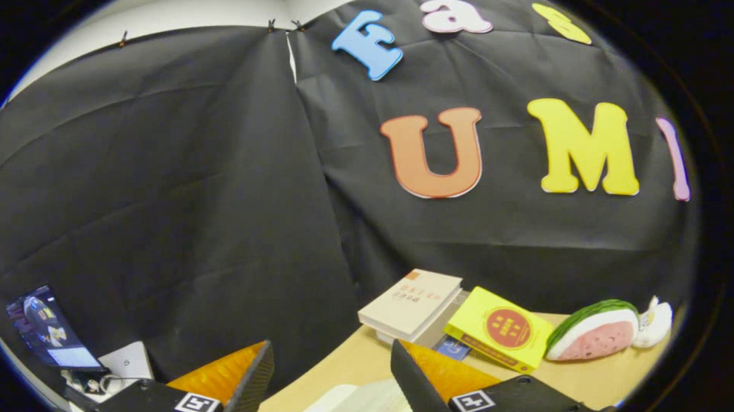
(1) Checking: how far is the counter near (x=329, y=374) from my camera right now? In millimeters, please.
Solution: The depth is 448 mm.
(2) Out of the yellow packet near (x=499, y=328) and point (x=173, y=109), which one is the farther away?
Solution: Point (x=173, y=109) sits farther back.
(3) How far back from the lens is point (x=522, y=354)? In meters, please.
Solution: Roughly 0.353 m from the viewpoint.
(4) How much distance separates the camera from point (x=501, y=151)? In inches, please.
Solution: Roughly 24.9 in from the viewpoint.
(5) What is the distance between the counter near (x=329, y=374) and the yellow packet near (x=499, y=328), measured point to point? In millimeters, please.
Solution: 419 mm
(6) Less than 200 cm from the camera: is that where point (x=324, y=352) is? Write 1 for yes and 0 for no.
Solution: 1
